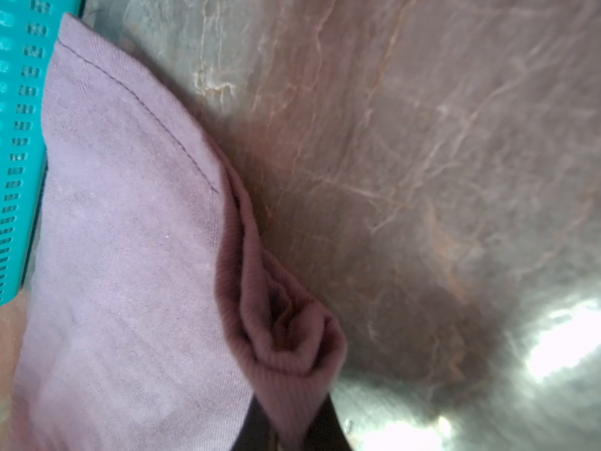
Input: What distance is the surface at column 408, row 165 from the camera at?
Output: 3.0 in.
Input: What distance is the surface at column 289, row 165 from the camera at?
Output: 3.6 in.
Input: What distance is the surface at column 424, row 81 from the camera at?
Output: 2.8 in.
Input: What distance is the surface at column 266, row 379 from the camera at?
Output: 2.8 in.
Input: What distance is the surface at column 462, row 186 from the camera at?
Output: 2.8 in.
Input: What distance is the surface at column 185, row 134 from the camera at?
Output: 4.2 in.
